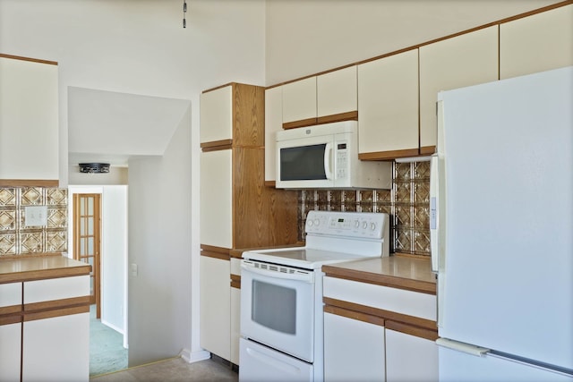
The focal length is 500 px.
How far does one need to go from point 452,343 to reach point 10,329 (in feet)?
7.34

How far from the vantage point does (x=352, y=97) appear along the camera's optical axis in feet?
10.0

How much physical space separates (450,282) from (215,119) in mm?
2356

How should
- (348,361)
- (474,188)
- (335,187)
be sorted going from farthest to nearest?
(335,187) → (348,361) → (474,188)

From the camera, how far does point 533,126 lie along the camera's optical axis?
1583 millimetres

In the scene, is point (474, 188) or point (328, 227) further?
point (328, 227)

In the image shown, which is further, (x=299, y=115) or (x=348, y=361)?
(x=299, y=115)

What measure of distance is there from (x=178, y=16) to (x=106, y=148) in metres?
1.17

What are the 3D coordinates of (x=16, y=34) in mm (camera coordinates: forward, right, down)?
(3139, -1681, -976)

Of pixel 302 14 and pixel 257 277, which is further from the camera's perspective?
pixel 302 14

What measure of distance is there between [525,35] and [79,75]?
2.71 meters

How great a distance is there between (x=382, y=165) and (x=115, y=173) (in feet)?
12.0

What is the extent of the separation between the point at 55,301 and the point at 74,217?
5233mm

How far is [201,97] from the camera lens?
385 centimetres

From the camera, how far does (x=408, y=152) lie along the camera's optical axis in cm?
271

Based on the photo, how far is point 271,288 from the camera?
2.96 m

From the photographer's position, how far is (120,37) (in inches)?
139

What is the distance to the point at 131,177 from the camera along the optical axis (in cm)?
490

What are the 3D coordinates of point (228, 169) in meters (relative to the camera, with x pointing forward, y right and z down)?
(3.54, -0.41, -0.15)

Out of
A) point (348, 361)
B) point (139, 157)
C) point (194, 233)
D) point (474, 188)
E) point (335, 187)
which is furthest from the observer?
point (139, 157)

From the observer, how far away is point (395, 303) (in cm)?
234

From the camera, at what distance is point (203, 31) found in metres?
3.89

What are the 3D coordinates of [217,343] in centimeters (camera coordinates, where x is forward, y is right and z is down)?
(362, -50, 110)
